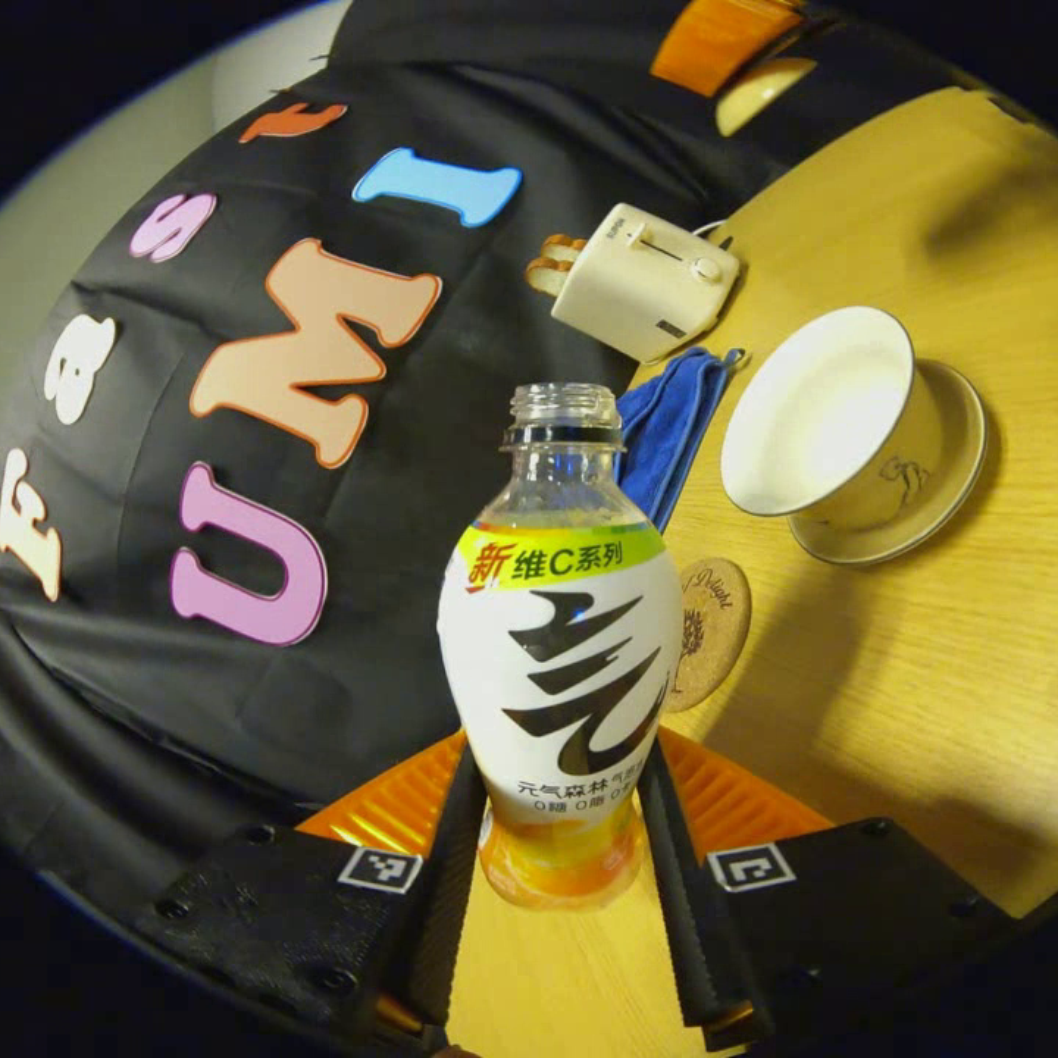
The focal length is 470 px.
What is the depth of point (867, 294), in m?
0.18
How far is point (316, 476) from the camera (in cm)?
59.0
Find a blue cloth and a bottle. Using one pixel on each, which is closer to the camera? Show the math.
Blue cloth: pixel (664, 409), depth ≈ 31.4 cm
Bottle: pixel (560, 592), depth ≈ 8.2 cm
Depths: 8.2 < 31.4
Answer: bottle
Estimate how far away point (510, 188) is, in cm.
57.6
